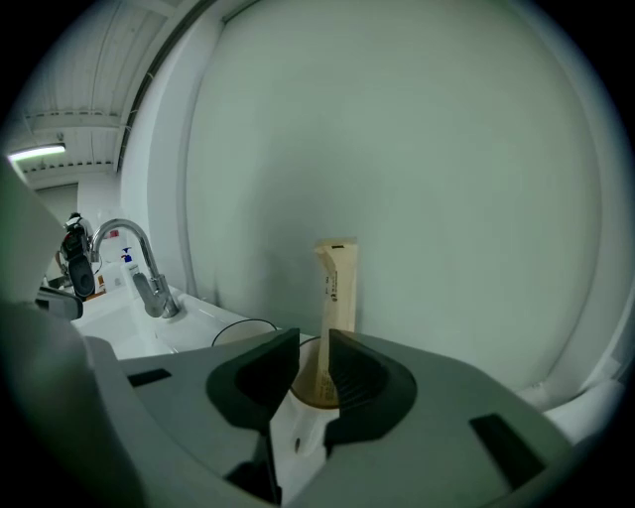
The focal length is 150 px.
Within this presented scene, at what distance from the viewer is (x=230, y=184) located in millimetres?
372

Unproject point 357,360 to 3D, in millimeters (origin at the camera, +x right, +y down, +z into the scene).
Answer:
(23, 58, 71)

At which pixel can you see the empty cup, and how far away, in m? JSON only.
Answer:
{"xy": [238, 335], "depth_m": 0.162}

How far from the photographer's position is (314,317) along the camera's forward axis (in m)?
0.352

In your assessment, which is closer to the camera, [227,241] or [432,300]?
[432,300]

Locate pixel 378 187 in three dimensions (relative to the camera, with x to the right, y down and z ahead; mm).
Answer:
(115, -125, 248)

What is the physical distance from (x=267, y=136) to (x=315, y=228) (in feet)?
0.872

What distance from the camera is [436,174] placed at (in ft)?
0.671

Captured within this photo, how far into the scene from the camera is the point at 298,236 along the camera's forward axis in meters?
0.326

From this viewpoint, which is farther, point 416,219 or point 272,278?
point 272,278

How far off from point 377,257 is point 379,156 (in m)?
0.191

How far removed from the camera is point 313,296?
342 mm

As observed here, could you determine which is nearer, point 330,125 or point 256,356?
point 256,356

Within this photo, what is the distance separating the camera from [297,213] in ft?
1.038

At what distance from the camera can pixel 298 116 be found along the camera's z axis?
268 mm

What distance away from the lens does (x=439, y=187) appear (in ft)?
0.681

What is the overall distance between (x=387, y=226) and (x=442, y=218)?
102 mm

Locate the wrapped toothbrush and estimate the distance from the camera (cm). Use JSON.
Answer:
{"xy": [337, 298], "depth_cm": 14.0}

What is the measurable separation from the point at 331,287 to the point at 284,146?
1.082ft
